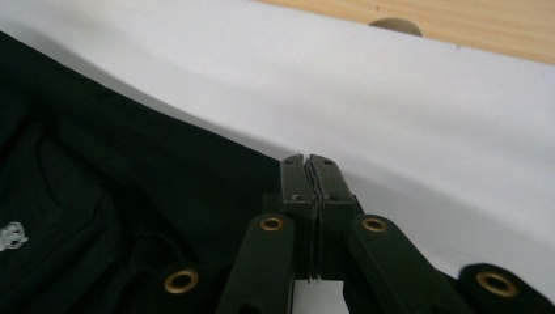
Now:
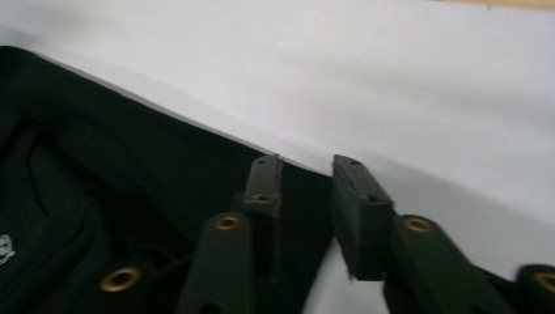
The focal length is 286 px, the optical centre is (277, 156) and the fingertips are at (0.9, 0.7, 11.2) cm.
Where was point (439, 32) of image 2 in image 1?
[417, 63]
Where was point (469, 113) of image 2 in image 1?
[437, 131]
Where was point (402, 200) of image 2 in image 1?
[381, 203]
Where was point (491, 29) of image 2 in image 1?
[458, 65]
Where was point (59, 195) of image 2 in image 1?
[71, 186]
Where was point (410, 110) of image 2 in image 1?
[390, 126]
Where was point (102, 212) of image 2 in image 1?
[116, 203]
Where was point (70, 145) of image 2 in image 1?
[73, 139]
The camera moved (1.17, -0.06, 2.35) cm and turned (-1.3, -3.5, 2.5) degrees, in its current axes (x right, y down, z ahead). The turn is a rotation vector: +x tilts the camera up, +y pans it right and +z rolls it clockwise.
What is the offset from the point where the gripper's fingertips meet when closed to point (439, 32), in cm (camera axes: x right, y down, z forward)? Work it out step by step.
Same point in image 1: (417, 63)
Lens distortion: small
Without the rotation = (417, 63) rotated by (1.3, 3.5, -2.5) degrees = (436, 46)
Parallax in y = 46 - 32 = 14 px
Pixels from centre = 46 - 156 = -110 px
Depth = (focal length * move down - pixels from centre * move ahead) / parallax = (286 * (-0.06) - (-110) * 2.35) / 14 = (-17.16 - (-258.5)) / 14 = 241.34 / 14 = 17.2 cm
Right of the camera: about 9.9 cm
Down from the camera: about -7.6 cm
From the fingertips = (right, down, depth) - fingertips = (9.9, -7.6, 17.2) - (0.9, 0.7, 11.2) = (9.0, -8.3, 6.0) cm
Would the fingertips close on that exact spot? no
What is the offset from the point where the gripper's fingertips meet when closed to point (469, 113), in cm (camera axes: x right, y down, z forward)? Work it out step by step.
Same point in image 1: (437, 131)
Lens distortion: small
Without the rotation = (437, 131) rotated by (1.3, 3.5, -2.5) degrees = (460, 116)
Parallax in x = 460 - 469 = -9 px, too small to triangulate
Depth: about 13.9 cm
Right of the camera: about 9.5 cm
Down from the camera: about -2.2 cm
From the fingertips = (right, down, depth) - fingertips = (9.5, -2.2, 13.9) - (0.9, 0.7, 11.2) = (8.6, -2.9, 2.7) cm
Would the fingertips close on that exact spot? no
